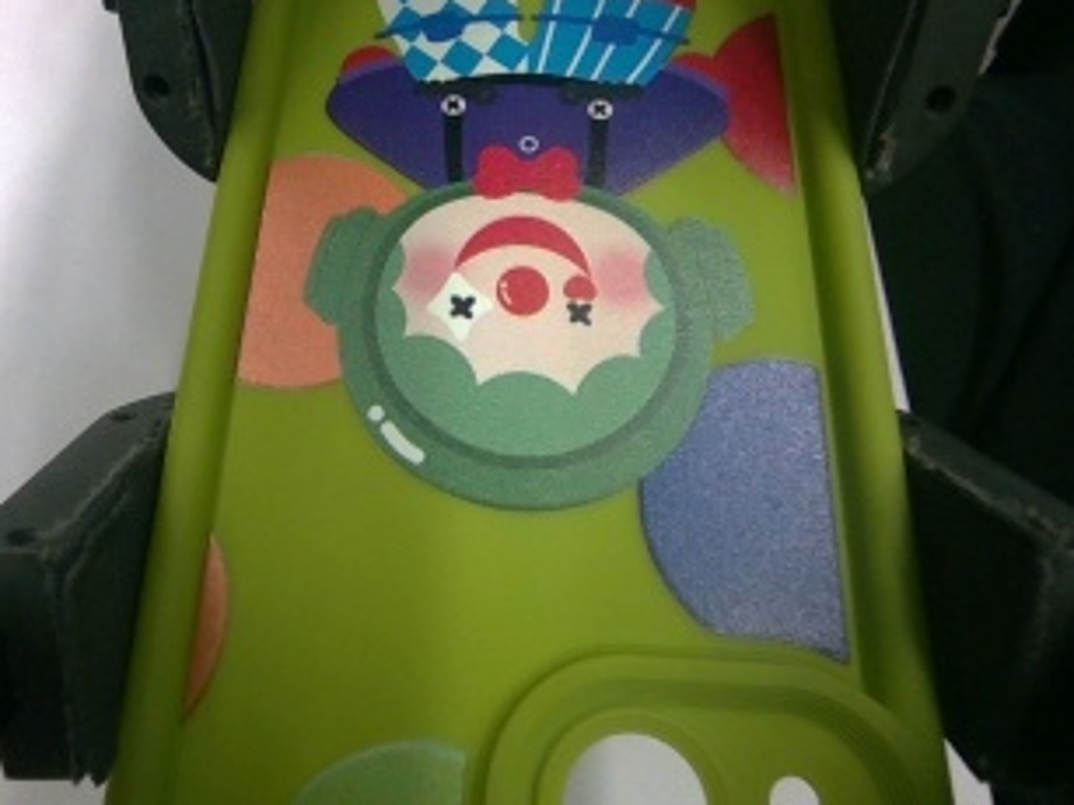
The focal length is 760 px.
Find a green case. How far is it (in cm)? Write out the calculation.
Pixel: (533, 551)
Endpoints: (183, 385), (886, 385)
Size in pixels = 886 − 183 = 703 px
Real size ≈ 6.6 cm
Distance from the camera = focal length × real size / size in pixels = 760 × 6.6 / 703 = 7.1 cm
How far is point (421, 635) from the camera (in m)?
0.065
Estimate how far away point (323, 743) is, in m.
0.062
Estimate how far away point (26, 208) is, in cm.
17.9
